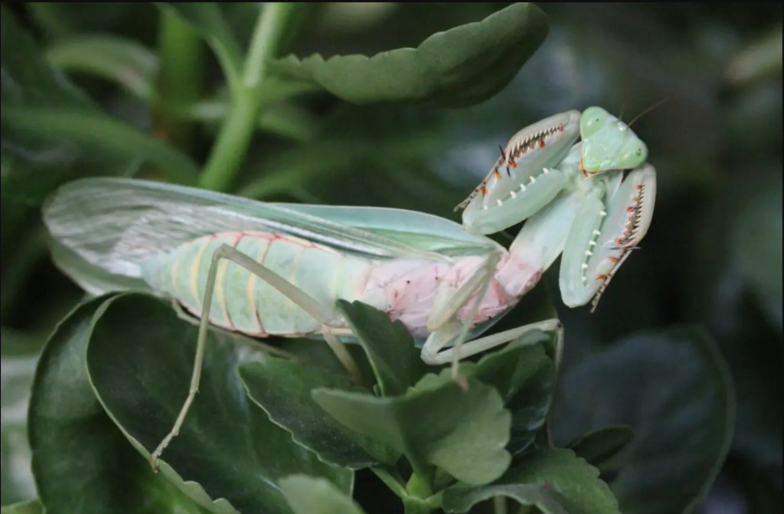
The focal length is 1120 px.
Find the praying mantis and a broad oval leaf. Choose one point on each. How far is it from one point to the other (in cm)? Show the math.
Praying mantis: at (372, 249), depth ≈ 14.2 cm
Broad oval leaf: at (433, 424), depth ≈ 10.9 cm
Difference across the image ≈ 1.9 cm
Depth difference = 14.2 - 10.9 = 3.3 cm
Total distance = sqrt(difference across the image^2 + depth difference^2) = sqrt(1.9^2 + 3.3^2) = 3.8 cm
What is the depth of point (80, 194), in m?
0.151
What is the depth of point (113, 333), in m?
0.128
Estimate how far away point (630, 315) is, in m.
0.181
